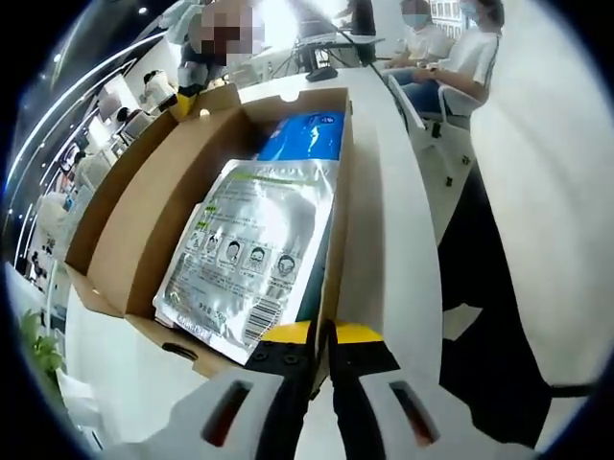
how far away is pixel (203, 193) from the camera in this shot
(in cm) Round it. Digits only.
19
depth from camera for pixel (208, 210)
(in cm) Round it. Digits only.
17
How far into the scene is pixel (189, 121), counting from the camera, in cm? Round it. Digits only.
25
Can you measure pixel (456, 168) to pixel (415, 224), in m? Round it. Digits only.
1.47
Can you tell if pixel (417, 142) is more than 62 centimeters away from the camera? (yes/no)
yes
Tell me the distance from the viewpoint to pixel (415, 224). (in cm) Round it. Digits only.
20
